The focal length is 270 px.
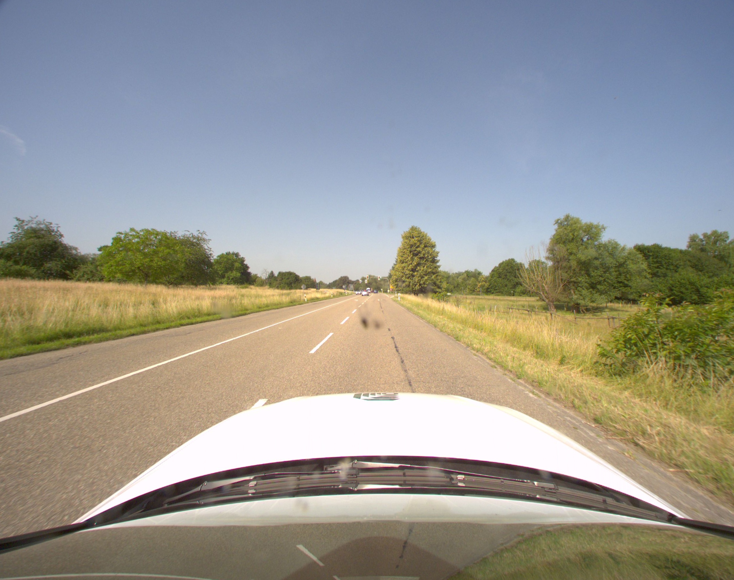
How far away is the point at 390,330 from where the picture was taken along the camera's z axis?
10135 millimetres

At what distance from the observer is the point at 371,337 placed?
8.72m

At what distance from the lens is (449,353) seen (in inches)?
257

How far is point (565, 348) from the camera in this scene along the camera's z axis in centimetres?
706

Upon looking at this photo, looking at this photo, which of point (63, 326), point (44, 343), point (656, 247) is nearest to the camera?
point (44, 343)

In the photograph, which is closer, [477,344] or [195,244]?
[477,344]

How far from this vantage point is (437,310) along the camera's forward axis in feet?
63.2

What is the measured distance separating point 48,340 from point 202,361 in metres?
7.18

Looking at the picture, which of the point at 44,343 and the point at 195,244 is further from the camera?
the point at 195,244

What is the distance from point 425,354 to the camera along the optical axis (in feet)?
21.0

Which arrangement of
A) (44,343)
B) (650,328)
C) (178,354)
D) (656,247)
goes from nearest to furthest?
1. (650,328)
2. (178,354)
3. (44,343)
4. (656,247)

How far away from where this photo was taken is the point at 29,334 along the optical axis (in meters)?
8.36

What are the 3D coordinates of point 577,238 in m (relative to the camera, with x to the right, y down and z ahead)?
(35.12, -8.44, 47.01)

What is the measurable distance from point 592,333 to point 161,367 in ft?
29.7

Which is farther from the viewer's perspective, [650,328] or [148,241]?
[148,241]

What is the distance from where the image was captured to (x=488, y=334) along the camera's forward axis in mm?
10580

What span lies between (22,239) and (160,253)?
32.5 metres

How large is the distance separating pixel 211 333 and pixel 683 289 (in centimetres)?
8608

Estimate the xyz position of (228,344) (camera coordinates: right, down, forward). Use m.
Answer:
(-4.06, 1.56, 7.79)

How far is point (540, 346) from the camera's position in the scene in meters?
7.56

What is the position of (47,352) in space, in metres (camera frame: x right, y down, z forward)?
(-8.15, 1.59, 6.90)

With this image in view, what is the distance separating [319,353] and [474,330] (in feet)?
23.0

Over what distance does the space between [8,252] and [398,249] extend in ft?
206
